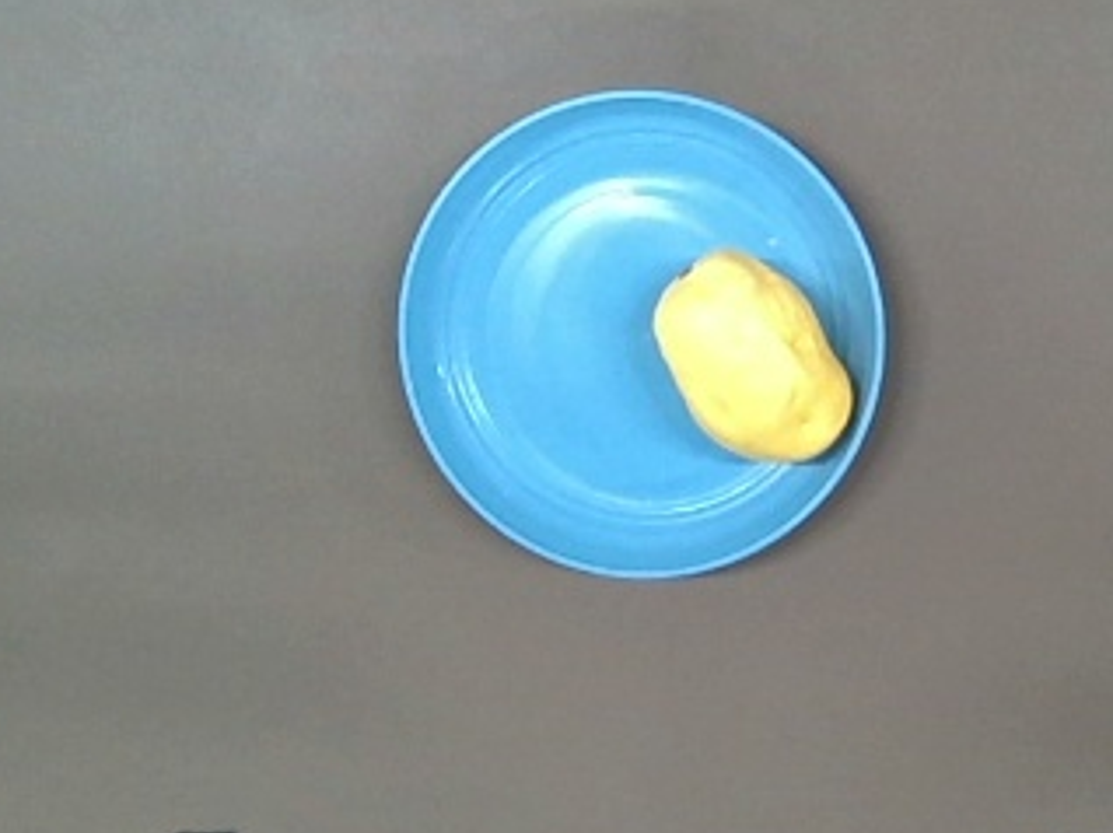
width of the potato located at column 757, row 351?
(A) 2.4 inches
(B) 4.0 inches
A
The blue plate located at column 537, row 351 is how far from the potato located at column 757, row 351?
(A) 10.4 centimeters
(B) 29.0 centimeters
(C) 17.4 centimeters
A
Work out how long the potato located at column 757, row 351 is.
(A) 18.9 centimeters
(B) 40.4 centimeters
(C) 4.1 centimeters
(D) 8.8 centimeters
D
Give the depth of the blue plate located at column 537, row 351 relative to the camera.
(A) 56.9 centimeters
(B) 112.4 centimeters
A
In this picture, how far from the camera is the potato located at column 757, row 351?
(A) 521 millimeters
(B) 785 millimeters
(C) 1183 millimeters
A
